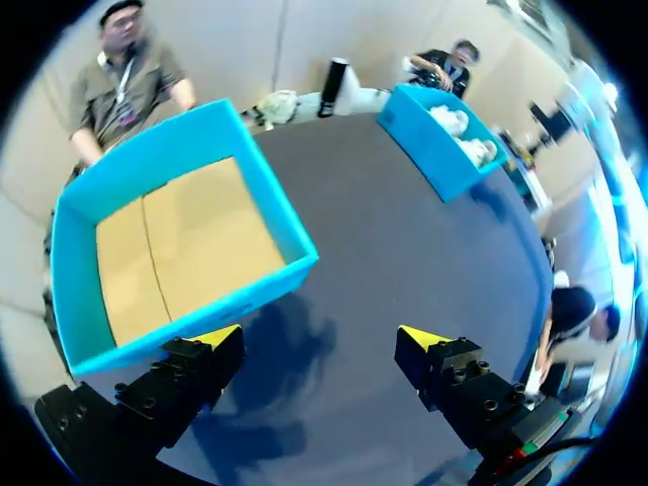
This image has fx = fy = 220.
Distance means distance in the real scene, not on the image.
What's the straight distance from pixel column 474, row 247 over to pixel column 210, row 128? 63.9 cm
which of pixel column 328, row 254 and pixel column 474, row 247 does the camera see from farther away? pixel column 474, row 247
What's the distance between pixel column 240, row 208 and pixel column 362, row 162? 28.4 cm
